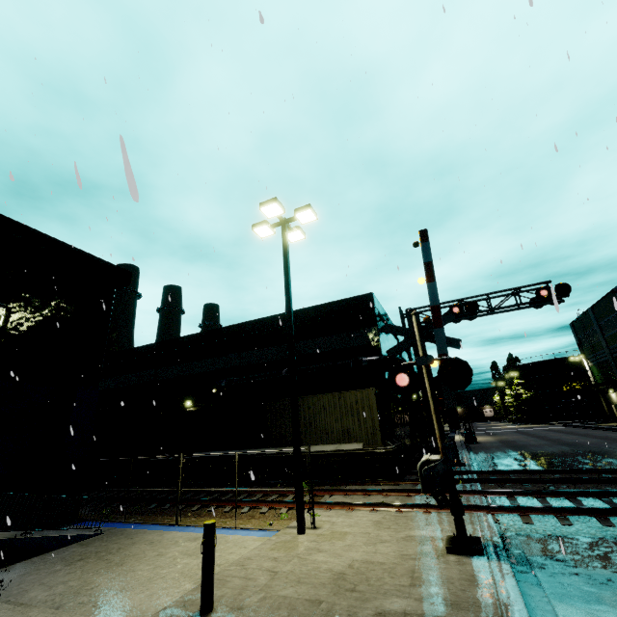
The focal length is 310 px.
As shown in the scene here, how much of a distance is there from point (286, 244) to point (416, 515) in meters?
9.36

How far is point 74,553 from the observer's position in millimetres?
8219

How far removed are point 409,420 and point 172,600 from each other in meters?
24.3

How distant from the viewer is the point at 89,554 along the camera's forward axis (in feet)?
26.5

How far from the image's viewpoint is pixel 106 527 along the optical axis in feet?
34.5

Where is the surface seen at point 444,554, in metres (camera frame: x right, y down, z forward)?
(2.73, 4.92, 6.16)

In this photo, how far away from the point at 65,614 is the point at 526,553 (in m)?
8.61

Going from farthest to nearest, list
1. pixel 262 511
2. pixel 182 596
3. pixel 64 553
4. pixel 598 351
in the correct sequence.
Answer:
pixel 598 351
pixel 262 511
pixel 64 553
pixel 182 596

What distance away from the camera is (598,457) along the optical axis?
17750 millimetres

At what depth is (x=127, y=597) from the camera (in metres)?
5.70

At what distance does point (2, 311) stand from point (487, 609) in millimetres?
16289

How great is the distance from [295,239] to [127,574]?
35.7 ft

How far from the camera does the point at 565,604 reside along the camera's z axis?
475 centimetres

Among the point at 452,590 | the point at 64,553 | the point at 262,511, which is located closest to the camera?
the point at 452,590

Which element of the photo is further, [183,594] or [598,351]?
[598,351]

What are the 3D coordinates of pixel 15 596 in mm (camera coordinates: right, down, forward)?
(-5772, 5677, 6086)

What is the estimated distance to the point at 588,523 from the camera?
7453 mm

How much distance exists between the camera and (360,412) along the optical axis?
48.8 feet

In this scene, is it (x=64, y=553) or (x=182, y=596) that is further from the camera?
(x=64, y=553)

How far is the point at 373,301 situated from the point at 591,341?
43.6m

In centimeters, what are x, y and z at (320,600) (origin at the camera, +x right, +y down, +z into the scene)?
(19, 464, 491)

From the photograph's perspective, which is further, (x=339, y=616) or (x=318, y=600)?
(x=318, y=600)

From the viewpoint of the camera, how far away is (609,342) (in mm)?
39562
